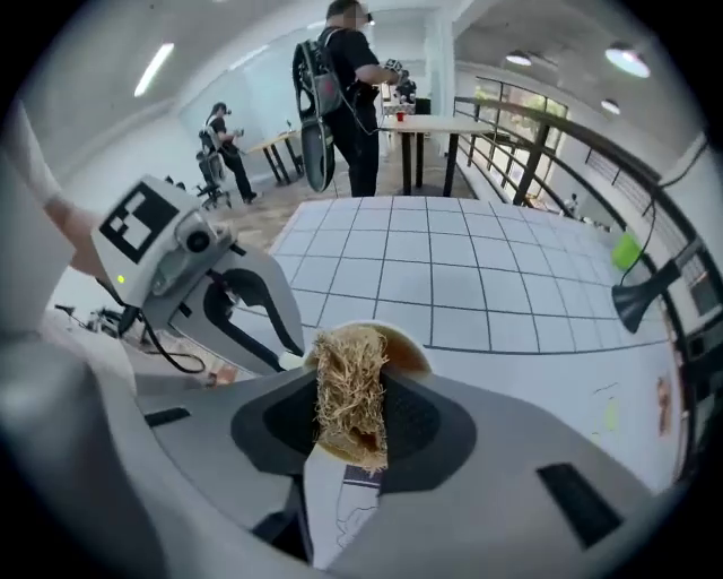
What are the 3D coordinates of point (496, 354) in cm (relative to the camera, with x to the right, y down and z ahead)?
(15.7, 7.9, 15.4)

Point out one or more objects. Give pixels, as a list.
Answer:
- tan fibre scrubber (351, 394)

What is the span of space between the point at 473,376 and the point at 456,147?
5.612 ft

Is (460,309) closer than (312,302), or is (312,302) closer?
(460,309)

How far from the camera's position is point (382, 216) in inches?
12.64

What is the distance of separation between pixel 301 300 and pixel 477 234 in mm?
310

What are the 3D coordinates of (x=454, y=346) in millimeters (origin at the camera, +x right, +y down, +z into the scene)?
(110, 70, 172)

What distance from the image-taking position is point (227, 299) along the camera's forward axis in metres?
0.15

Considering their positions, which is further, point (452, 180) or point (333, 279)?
point (452, 180)

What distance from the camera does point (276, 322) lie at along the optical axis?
130 millimetres

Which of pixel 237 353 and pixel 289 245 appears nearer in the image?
pixel 237 353

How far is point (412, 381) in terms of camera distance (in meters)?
0.07

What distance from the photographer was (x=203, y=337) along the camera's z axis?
0.332 ft

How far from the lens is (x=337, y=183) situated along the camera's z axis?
7.564 ft

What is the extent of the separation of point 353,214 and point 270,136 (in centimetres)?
339.0

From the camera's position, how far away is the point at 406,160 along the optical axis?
1252 mm

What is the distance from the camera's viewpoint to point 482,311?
18.5 centimetres

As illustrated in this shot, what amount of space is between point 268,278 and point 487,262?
0.28 m
